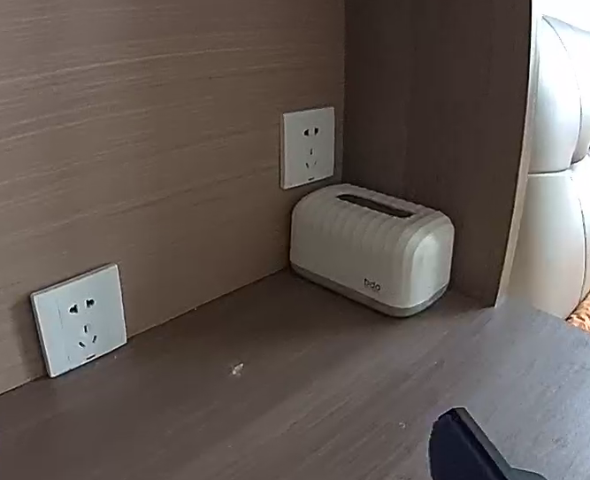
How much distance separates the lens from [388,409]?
424 millimetres

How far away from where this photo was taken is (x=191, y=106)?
19.01 inches

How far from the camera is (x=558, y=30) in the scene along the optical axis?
862 millimetres

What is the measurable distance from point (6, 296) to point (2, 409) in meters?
0.10

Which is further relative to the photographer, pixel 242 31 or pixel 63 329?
pixel 242 31

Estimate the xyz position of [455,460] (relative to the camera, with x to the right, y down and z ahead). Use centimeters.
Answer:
(3.4, 4.4, 10.1)

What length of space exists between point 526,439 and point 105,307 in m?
0.38

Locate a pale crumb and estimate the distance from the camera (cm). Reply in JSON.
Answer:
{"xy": [235, 370], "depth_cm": 46.8}

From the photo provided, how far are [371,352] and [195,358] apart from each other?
0.532 feet

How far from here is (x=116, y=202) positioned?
0.45 meters

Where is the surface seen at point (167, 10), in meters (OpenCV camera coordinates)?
(-0.105, -0.201, 0.434)

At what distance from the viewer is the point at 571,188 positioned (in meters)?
0.88

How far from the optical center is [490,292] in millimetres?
580

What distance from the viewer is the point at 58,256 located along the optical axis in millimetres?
423

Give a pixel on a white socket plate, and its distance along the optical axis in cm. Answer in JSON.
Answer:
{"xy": [80, 331], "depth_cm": 44.7}

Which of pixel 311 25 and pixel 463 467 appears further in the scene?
pixel 311 25

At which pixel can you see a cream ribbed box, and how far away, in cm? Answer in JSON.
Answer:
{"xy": [371, 249], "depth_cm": 54.5}

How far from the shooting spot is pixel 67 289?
16.82 inches

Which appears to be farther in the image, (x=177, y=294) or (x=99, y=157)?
(x=177, y=294)

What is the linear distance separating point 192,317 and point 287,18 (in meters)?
0.33
